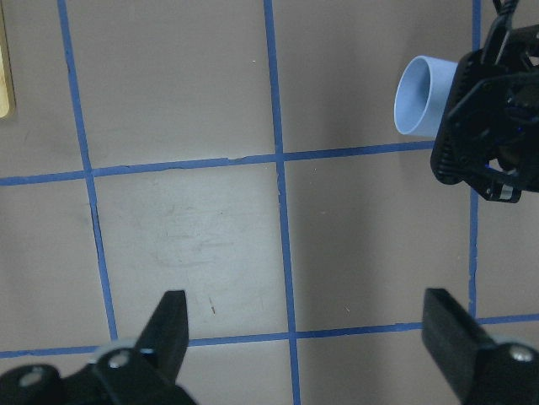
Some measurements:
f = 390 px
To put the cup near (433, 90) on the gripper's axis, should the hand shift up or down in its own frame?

up

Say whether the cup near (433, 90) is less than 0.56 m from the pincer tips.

yes

